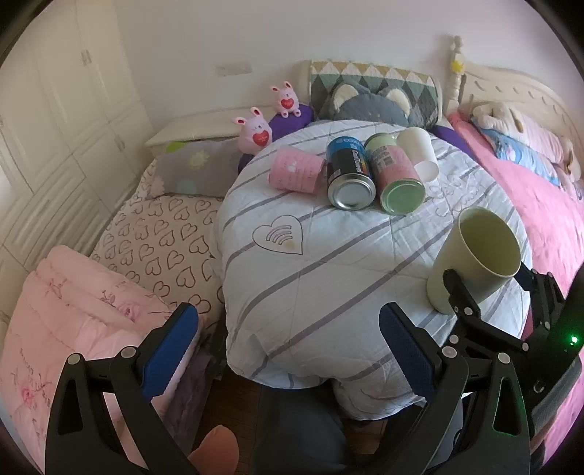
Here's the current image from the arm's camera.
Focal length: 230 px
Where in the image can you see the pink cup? [296, 174]
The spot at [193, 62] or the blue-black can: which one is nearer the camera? the blue-black can
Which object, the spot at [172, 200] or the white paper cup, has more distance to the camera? the spot at [172, 200]
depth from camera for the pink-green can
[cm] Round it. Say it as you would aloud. twenty-five centimetres
